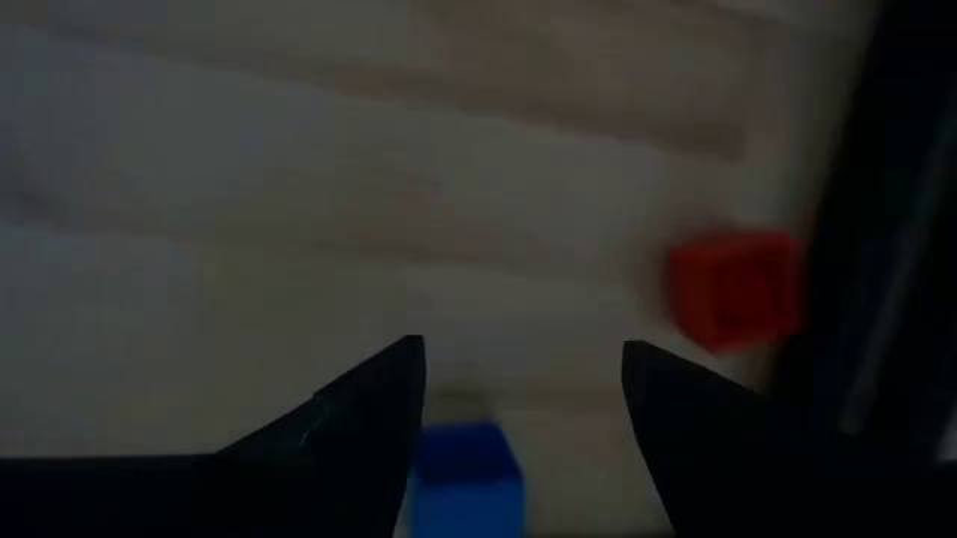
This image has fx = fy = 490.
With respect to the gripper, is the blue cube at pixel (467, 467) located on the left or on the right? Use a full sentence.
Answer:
The blue cube at pixel (467, 467) is positioned to the gripper's left.
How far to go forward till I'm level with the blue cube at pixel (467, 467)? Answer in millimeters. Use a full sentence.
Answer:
The fingertips would come level with the blue cube at pixel (467, 467) after a forward move of 18 millimeters.
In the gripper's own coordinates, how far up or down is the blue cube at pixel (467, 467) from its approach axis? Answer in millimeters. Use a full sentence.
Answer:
The gripper's vertical error to the blue cube at pixel (467, 467), expressed in its own frame, is 49 millimeters down.
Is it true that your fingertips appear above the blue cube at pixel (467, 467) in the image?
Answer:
Yes.
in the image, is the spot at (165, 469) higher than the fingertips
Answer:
No.
